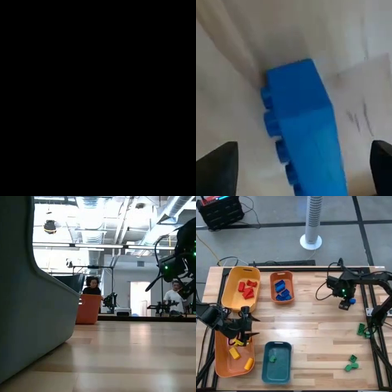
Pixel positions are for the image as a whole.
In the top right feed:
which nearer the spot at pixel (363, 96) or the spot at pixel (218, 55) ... the spot at pixel (218, 55)
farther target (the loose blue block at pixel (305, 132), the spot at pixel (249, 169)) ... the spot at pixel (249, 169)
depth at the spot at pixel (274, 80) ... 11.3 cm
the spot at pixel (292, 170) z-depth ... 11.8 cm
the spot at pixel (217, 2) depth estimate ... 10.0 cm
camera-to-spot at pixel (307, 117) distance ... 10.0 cm
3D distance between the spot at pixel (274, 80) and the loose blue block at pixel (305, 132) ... 2.6 cm
